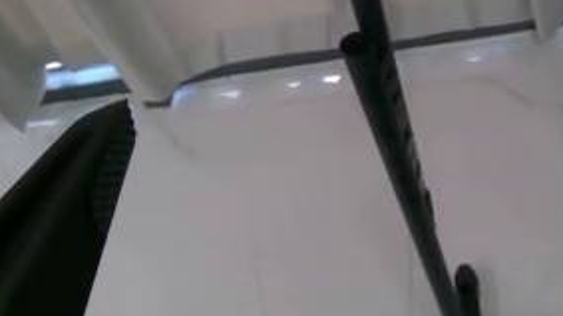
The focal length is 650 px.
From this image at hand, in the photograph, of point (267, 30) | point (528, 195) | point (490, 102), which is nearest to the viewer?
point (528, 195)

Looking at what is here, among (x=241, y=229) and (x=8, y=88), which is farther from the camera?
(x=8, y=88)

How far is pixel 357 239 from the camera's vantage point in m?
1.260

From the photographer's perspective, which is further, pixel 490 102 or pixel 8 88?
pixel 8 88

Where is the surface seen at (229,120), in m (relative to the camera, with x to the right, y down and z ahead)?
(-0.118, -0.091, 1.562)

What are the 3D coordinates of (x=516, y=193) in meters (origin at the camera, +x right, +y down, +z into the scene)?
(0.447, 0.068, 1.200)

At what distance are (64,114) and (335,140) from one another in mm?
749

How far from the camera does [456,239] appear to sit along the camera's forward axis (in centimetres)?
118.5

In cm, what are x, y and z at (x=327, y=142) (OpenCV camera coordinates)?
(10.5, -3.5, 142.8)

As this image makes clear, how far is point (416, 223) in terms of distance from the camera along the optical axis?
2.085ft

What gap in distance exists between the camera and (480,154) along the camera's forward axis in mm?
1279

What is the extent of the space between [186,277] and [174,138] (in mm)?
390

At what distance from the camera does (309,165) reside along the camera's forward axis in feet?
4.617

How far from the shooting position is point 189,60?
5.385 ft

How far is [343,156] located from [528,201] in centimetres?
39.8

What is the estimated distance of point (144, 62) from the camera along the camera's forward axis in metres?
1.567

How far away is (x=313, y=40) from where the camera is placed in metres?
1.550

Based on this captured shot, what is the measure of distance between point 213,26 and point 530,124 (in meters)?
0.769

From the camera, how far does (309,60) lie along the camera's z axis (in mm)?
1572

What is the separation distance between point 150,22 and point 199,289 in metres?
0.638

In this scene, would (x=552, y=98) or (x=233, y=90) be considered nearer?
(x=552, y=98)

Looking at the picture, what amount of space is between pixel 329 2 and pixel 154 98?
1.638 feet

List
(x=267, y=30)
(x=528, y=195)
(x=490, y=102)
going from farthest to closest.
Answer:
(x=267, y=30), (x=490, y=102), (x=528, y=195)
